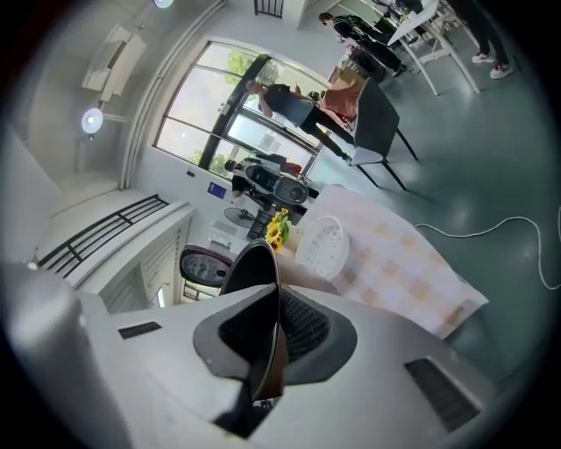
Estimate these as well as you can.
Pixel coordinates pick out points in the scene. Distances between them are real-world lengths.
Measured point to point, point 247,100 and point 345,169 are 2.88 m apart.
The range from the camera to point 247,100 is 2.52 m.
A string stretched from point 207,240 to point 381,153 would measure 3.78 m.
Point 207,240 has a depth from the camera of 3.26 m.
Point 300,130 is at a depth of 2.92 m.
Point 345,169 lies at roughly 1.94 m from the camera.
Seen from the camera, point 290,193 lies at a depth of 1.76 m.
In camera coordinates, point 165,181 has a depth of 2.86 m.
